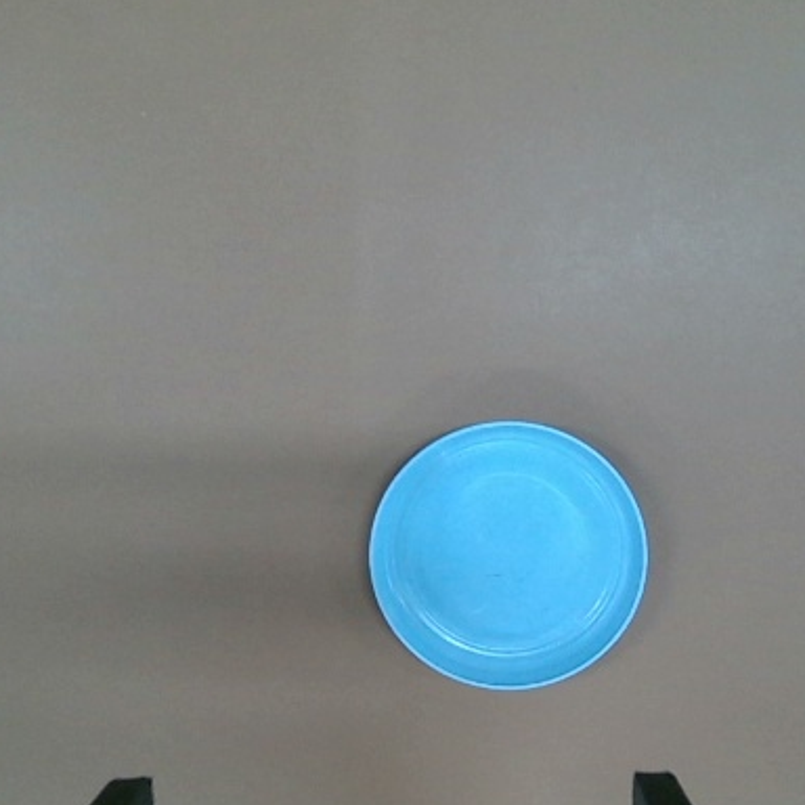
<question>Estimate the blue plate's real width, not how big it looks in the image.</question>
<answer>Close to 0.197 metres.</answer>
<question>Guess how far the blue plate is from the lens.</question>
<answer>Estimated at 0.593 metres.</answer>
